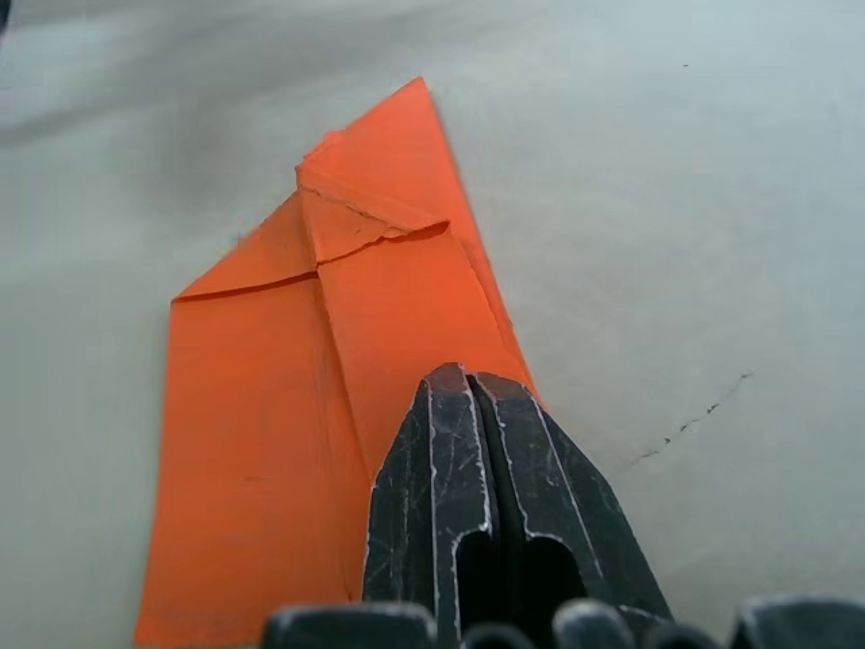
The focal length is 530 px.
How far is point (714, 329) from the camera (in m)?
0.099
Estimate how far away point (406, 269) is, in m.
0.120
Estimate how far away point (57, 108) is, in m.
0.153
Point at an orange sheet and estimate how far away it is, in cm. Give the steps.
Location: (307, 337)
Opposite edges: (141, 606), (464, 198)
Span in pixels = √((464 − 141)² + (606 − 198)²) = 520 px
Actual span ≈ 10.4 cm
Depth = focal length × actual span / span in pixels = 530 × 10.4 / 520 = 10.6 cm
